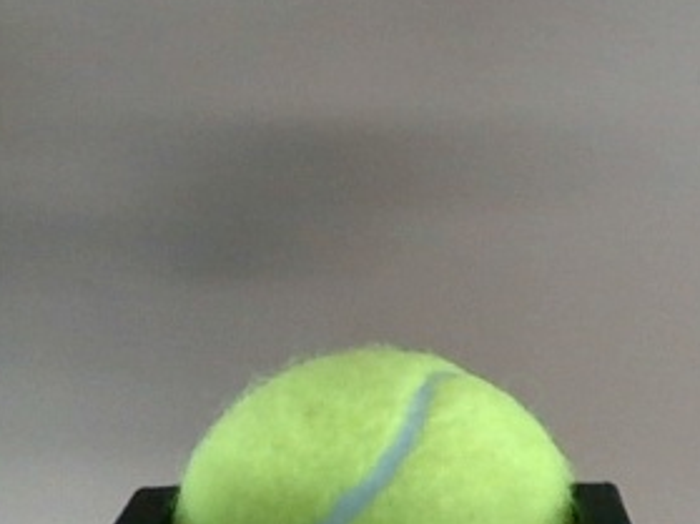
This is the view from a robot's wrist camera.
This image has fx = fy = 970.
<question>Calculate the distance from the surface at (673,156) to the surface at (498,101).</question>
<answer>~6.7 centimetres</answer>
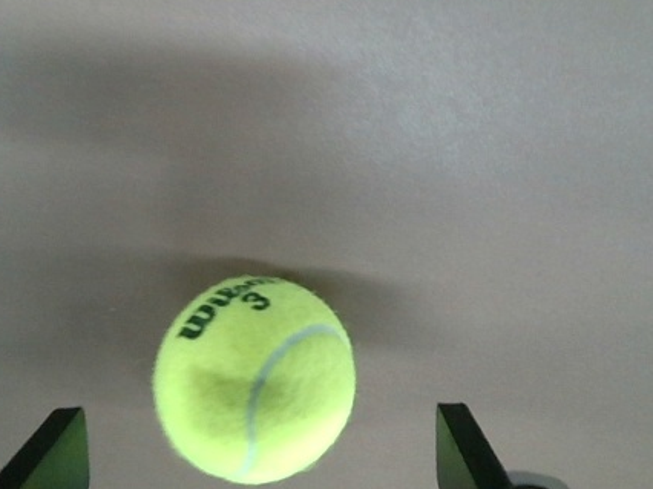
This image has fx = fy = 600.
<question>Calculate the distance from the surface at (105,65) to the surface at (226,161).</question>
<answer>~5.4 centimetres</answer>
